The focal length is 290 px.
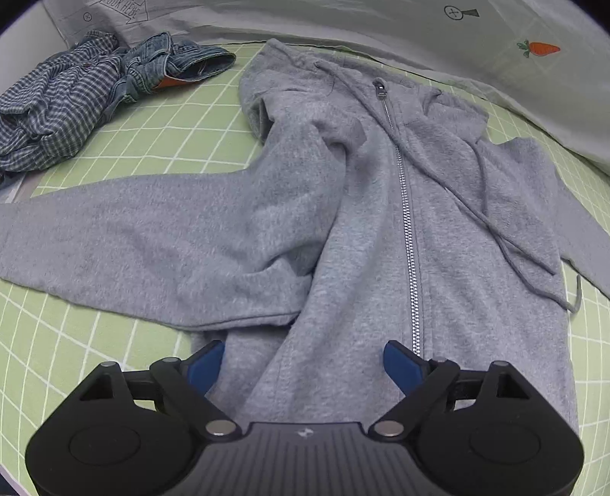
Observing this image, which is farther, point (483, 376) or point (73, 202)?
point (73, 202)

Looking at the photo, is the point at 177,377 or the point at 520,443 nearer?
the point at 520,443

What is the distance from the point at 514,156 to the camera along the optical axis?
23.4cm

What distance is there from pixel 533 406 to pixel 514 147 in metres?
0.31

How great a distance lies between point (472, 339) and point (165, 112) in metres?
0.39

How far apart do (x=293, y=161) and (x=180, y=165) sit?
135mm

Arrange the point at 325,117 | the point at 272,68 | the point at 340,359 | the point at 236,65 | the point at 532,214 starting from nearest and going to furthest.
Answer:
1. the point at 340,359
2. the point at 325,117
3. the point at 532,214
4. the point at 272,68
5. the point at 236,65

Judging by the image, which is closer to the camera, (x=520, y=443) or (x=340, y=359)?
(x=520, y=443)

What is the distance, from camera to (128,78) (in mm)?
237

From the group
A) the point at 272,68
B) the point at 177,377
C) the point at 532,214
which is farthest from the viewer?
the point at 272,68

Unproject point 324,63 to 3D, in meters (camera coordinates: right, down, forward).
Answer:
(0.022, -0.245, 0.258)

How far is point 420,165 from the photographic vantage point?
0.22 metres

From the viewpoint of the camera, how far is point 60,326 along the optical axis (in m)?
0.17

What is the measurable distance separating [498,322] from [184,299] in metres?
0.23

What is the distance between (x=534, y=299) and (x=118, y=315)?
0.35 metres

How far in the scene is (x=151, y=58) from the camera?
0.830ft

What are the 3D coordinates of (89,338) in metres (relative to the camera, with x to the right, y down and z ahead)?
(-0.168, 0.046, 0.174)

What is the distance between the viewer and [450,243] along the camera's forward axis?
0.20 metres

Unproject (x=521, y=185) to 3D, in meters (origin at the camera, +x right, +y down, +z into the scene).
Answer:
(0.219, -0.095, 0.217)

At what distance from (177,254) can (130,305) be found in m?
0.05

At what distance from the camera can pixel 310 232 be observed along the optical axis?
16.3 cm

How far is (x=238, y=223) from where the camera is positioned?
0.20 meters

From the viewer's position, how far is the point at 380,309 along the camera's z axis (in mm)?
172
